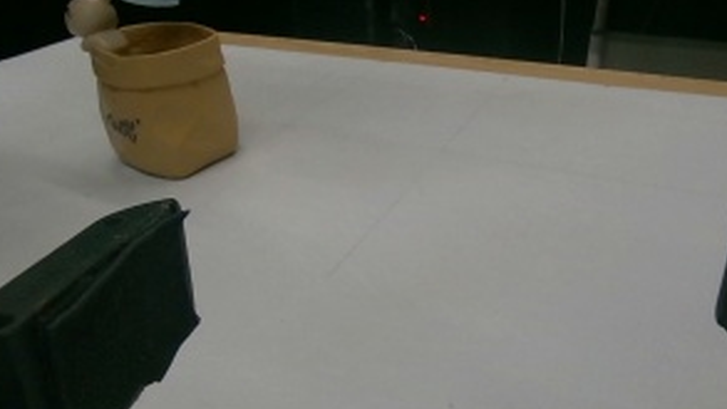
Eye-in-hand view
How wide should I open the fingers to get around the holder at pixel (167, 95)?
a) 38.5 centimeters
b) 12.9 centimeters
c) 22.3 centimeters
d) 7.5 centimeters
d
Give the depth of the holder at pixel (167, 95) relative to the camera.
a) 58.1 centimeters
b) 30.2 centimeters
b
